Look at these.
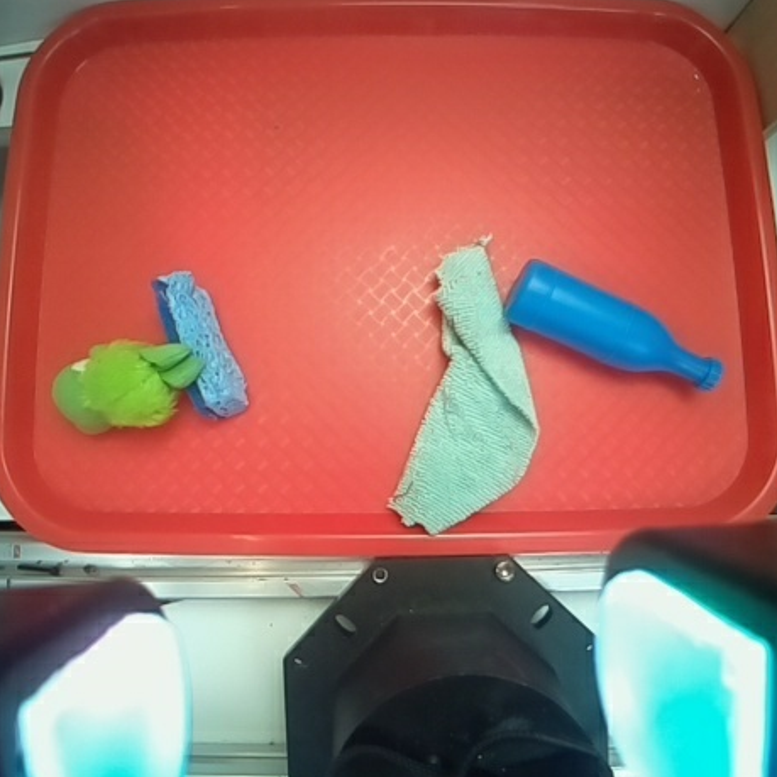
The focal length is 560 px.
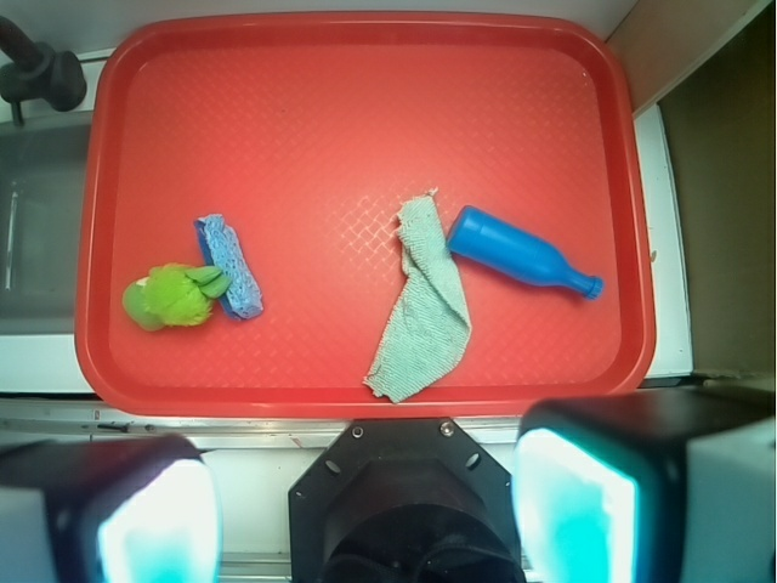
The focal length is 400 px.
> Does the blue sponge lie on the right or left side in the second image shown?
Left
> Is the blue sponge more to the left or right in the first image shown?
Left
